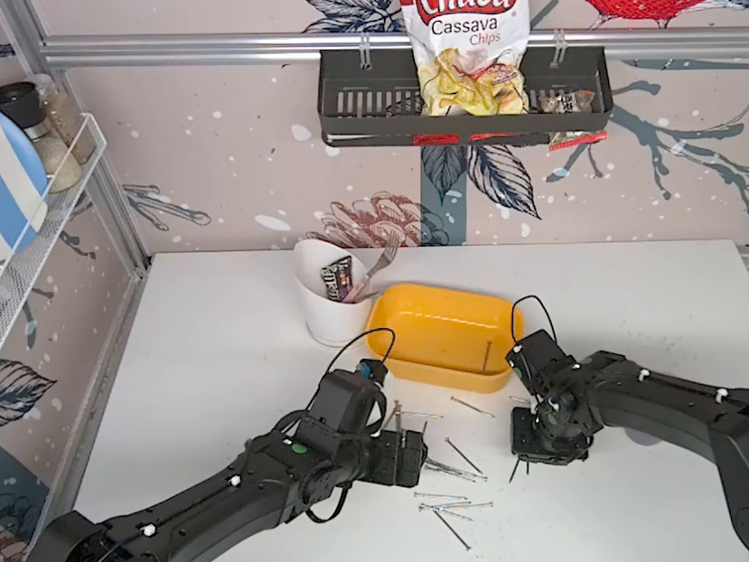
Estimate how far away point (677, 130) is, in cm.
112.4
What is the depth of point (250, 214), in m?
1.234
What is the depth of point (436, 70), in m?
0.889
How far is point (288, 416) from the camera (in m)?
0.701
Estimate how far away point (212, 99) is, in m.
1.066
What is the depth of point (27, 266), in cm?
78.9
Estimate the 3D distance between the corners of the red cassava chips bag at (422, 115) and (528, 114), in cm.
14.6
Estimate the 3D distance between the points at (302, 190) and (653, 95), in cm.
62.2
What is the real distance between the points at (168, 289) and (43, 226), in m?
0.410
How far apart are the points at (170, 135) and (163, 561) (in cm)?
82.2
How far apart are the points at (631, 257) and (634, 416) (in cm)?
65.9
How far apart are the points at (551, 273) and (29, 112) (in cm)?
86.4
